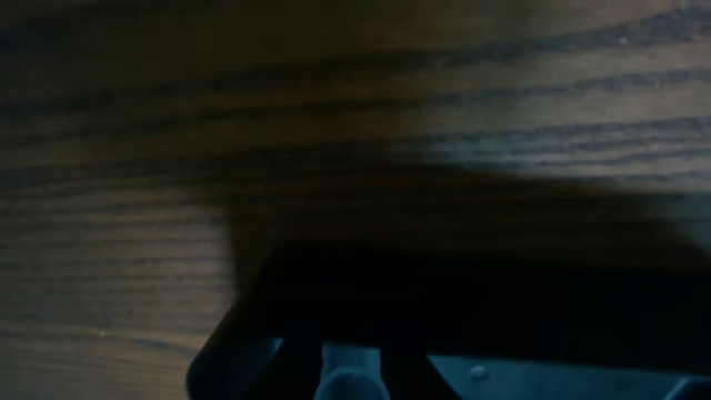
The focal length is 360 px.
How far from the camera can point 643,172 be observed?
0.10 meters

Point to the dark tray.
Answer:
[467,300]

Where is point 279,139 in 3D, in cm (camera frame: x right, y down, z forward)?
(-1.8, -1.6, 9.6)

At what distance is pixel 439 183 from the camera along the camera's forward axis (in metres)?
0.10

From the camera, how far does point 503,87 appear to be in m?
0.09

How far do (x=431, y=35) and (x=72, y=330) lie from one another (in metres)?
0.16

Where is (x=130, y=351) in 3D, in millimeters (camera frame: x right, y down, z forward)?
(-87, 61, 143)

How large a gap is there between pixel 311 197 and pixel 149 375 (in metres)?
0.11

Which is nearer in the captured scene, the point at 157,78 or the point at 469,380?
the point at 157,78

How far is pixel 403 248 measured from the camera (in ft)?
0.37

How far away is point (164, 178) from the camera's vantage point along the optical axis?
0.338 ft

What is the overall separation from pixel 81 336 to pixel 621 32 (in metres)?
0.20

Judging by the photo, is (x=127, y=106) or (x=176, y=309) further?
(x=176, y=309)

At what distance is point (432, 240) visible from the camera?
11.1cm

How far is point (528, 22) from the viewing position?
8.2 cm

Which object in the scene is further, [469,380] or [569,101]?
[469,380]

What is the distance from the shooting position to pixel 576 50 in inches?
3.33

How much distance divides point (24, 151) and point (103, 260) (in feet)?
0.13
